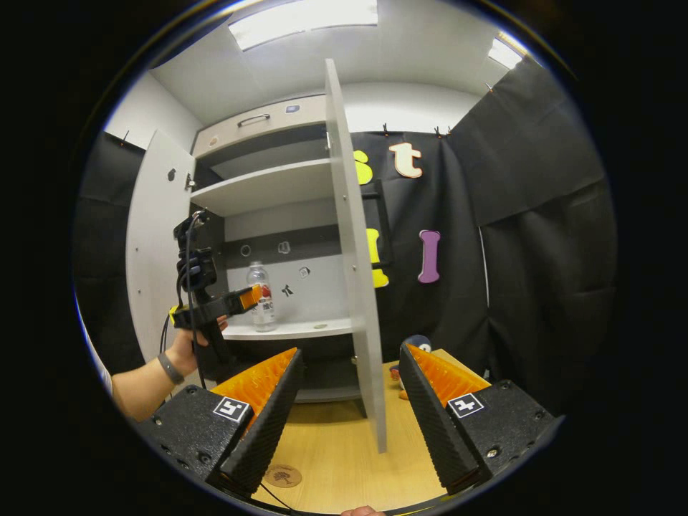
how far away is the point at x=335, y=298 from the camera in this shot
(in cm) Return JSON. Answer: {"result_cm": 81.0}
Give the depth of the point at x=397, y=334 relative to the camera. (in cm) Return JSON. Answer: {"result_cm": 96.7}
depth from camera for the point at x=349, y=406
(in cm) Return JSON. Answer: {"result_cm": 49.9}
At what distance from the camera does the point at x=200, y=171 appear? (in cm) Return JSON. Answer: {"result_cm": 59.4}
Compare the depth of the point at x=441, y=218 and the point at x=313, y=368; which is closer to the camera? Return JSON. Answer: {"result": "point at x=313, y=368"}
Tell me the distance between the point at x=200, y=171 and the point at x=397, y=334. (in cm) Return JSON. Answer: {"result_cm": 118.2}
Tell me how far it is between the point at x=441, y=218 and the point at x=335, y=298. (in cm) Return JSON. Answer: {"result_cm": 70.5}
